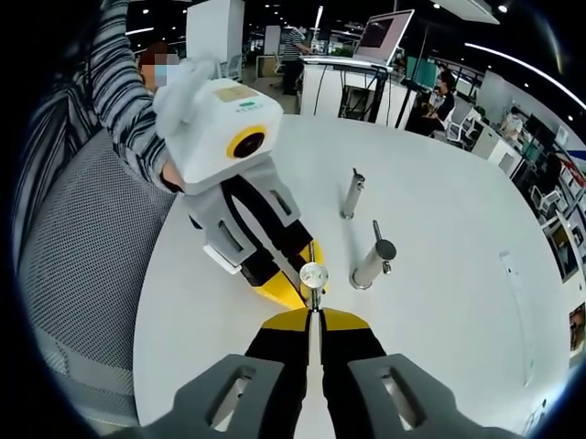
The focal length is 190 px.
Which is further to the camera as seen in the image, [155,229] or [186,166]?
[155,229]

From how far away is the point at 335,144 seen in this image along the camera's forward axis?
0.369m

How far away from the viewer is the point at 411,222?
0.252 metres

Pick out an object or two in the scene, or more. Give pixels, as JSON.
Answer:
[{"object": "grey mesh chair", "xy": [82, 274]}]

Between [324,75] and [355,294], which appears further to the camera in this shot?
[324,75]

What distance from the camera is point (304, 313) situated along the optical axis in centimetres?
10.4

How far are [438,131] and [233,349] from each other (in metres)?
2.517

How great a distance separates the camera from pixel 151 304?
149 mm

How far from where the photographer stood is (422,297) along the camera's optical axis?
0.597 ft

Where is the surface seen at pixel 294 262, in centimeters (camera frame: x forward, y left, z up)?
(15.6, 0.9, -3.1)

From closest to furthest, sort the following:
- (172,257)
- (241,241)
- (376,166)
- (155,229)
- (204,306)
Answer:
1. (241,241)
2. (204,306)
3. (172,257)
4. (155,229)
5. (376,166)

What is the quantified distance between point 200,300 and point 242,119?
169mm

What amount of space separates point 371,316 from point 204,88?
8.94 inches

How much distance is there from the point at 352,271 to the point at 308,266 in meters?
0.087

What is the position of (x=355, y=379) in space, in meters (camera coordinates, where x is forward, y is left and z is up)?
(0.047, -0.017, -0.051)

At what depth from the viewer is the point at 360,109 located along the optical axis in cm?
220.8

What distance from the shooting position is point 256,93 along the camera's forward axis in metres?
0.091

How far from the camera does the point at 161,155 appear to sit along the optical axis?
0.384ft
